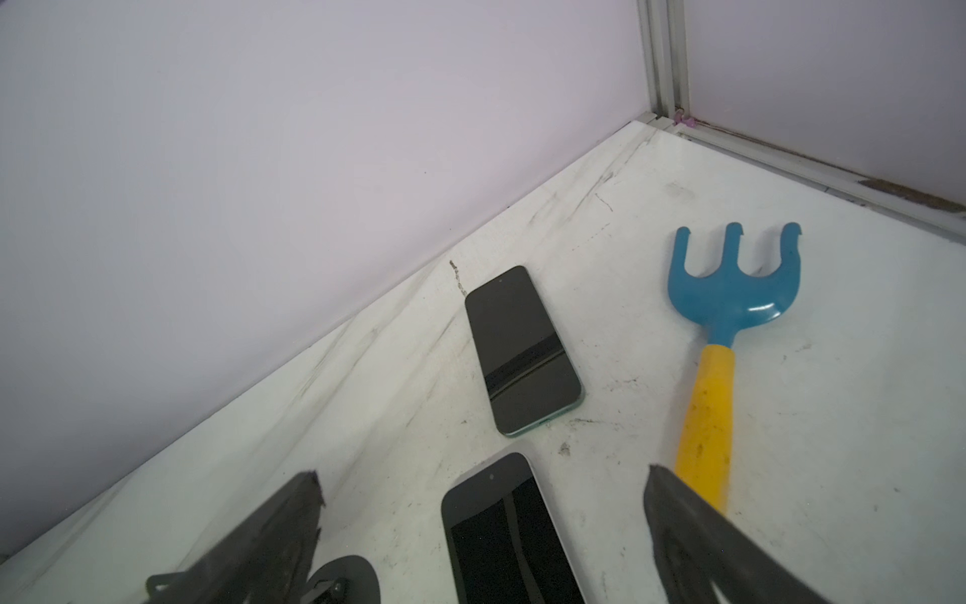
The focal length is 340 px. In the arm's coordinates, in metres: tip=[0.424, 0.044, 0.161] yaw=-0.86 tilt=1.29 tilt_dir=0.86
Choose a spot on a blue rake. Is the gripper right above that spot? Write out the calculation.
Blue rake: pixel (732, 304)
Going straight down, the gripper lands at: (606, 573)
Error right in the image ≈ 0.117 m
Error up in the image ≈ 0.117 m
Image right, in the arm's axes = (cos(yaw), sin(yaw)) = (cos(-0.86), sin(-0.86)) = (0.652, -0.758)
Image up, in the arm's axes = (-sin(yaw), cos(yaw)) = (0.758, 0.652)
Move = error right × image right + error up × image up = 0.117 × (0.652, -0.758) + 0.117 × (0.758, 0.652) = (0.165, -0.012) m
Goal = tip + move = (0.424, 0.044) + (0.165, -0.012) = (0.589, 0.032) m
Distance to move = √(0.165² + (-0.012)²) = 0.165 m
Lined up (within 0.02 m)? 0.165 ≥ 0.02, so no
